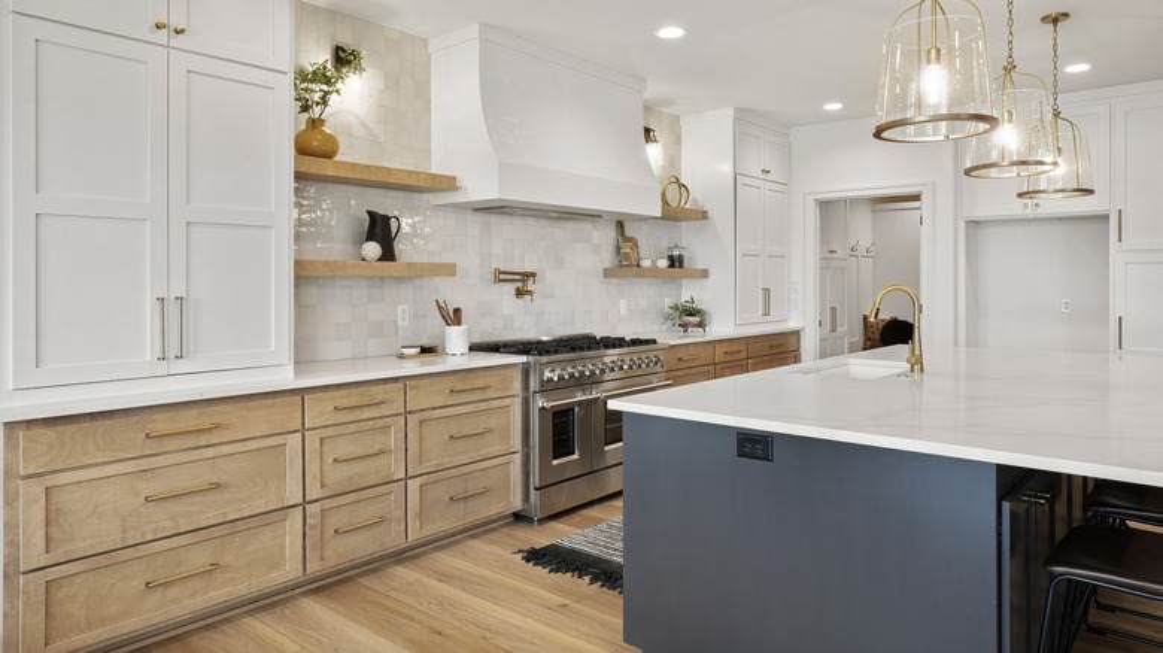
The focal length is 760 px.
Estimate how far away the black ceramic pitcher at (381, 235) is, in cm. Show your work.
Edges: (383, 213), (383, 261)
True size ≈ 24.2 cm
Apparent size = 261 − 213 = 48 px
Depth = focal length × true size / apparent size = 760 × 24.2 / 48 = 383.2 cm
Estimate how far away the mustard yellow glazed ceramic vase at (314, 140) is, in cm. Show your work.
Edges: (294, 141), (339, 141)
True size ≈ 20.6 cm
Apparent size = 339 − 294 = 45 px
Depth = focal length × true size / apparent size = 760 × 20.6 / 45 = 347.9 cm
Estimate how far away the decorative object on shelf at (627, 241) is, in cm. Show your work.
Edges: (622, 220), (624, 266)
True size ≈ 33.6 cm
Apparent size = √((624 − 622)² + (266 − 220)²) = 46 px
Depth = focal length × true size / apparent size = 760 × 33.6 / 46 = 555.1 cm
